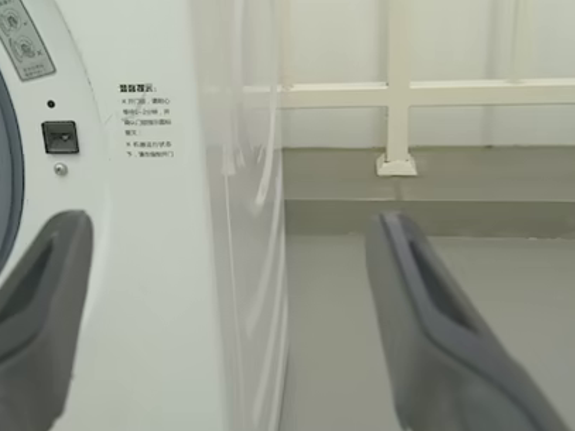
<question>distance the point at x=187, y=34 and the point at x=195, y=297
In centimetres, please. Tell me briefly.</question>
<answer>Close to 17.4 centimeters.</answer>
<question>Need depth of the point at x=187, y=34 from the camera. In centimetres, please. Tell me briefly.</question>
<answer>Depth: 38.6 centimeters.</answer>
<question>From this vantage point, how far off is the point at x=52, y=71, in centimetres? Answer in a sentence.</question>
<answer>The depth is 41.8 centimeters.</answer>
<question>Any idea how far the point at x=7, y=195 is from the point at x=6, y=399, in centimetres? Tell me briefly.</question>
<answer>~41.8 centimeters</answer>
